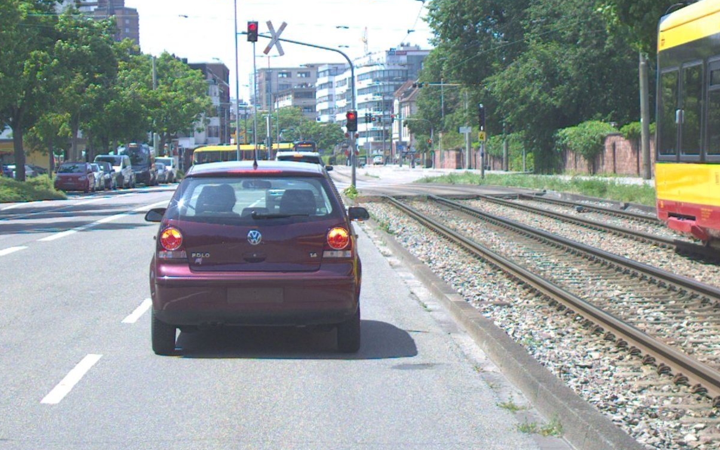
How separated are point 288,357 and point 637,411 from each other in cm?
424

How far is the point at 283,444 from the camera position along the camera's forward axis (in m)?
11.0

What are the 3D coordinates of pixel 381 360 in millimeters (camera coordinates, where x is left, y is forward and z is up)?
(-163, 15310, -1008)

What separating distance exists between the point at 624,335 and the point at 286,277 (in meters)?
3.41

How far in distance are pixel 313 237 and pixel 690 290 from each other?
849 centimetres

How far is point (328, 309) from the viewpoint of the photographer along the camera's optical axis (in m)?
14.9

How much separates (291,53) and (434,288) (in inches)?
2036

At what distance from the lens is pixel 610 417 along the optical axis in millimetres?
11095

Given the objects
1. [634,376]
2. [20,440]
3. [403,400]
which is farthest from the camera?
[634,376]

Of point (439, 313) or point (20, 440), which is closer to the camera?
point (20, 440)

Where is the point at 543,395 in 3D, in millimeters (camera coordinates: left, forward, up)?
(-1157, 12963, -1071)

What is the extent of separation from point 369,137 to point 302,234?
5962cm

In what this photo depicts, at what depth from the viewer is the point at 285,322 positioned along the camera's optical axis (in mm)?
14792

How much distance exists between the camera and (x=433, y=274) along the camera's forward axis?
2513 cm

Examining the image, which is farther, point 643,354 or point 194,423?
point 643,354

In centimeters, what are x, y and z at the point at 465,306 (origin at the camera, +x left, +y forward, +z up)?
(-101, 1957, -77)

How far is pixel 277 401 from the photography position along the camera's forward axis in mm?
12787

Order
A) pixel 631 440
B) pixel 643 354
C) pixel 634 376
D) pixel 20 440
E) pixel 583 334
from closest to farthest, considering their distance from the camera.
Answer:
pixel 631 440 < pixel 20 440 < pixel 634 376 < pixel 643 354 < pixel 583 334

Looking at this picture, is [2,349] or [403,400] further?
[2,349]

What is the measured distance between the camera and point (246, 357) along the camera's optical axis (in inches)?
604

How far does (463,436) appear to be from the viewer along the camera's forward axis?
452 inches

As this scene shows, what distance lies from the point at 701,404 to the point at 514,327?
4.73 metres

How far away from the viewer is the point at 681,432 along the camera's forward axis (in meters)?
11.2
